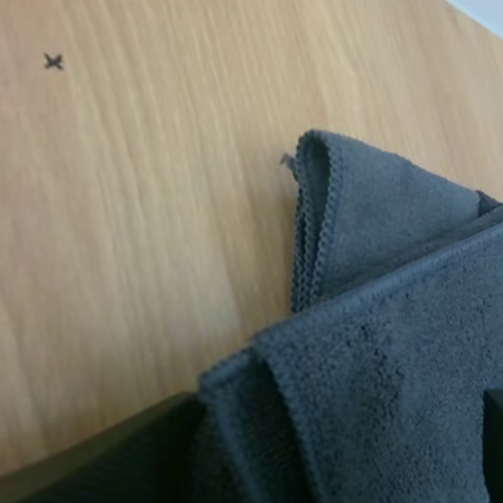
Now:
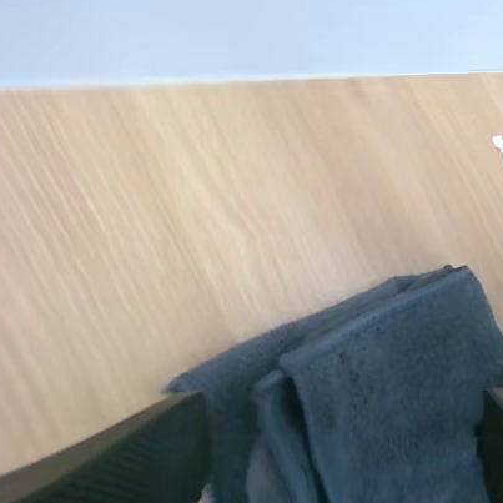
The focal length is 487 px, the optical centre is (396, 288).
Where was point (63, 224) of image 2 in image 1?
out of view
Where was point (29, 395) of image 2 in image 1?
[139, 109]
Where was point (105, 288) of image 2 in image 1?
[230, 50]
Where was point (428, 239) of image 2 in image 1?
[495, 170]
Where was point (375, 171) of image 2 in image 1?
[461, 90]
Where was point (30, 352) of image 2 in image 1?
[147, 68]
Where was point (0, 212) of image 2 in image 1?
out of view
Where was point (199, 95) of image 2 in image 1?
out of view
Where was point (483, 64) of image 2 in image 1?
out of view
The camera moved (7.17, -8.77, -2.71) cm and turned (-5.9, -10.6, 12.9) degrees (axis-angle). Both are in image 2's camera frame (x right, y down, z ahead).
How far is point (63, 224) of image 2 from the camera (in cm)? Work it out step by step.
Same point in image 1: out of view, so can't triangulate
Depth by eye ~ 19.3 cm
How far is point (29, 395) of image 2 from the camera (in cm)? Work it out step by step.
Same point in image 1: (139, 109)
Lens distortion: too large to triangulate
Depth by eye ~ 17.0 cm
